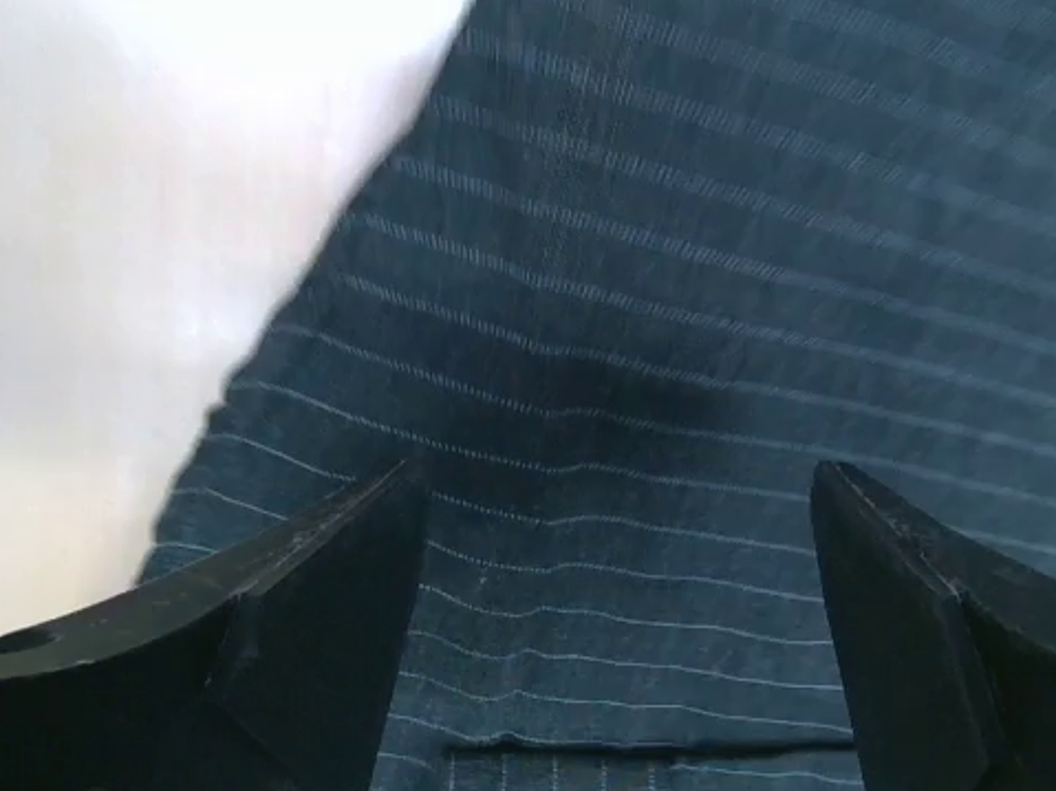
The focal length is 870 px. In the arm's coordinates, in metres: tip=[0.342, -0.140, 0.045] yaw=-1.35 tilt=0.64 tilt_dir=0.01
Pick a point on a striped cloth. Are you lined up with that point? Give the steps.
Striped cloth: pixel (823, 217)
Going straight down, the gripper lands at: (603, 429)
Error right in the image ≈ 0.042 m
Error up in the image ≈ 0.042 m
Image right, in the arm's axes = (cos(yaw), sin(yaw)) = (cos(-1.35), sin(-1.35)) = (0.219, -0.976)
Image up, in the arm's axes = (-sin(yaw), cos(yaw)) = (0.976, 0.219)
Move = error right * image right + error up * image up = 0.042 * (0.219, -0.976) + 0.042 * (0.976, 0.219) = (0.050, -0.032) m
New position = tip + move = (0.342, -0.140) + (0.050, -0.032) = (0.392, -0.172) m
Length of the move = sqrt(0.050^2 + (-0.032)^2) = 0.059 m
Lined up (within 0.02 m)? 0.059 >= 0.02, so no
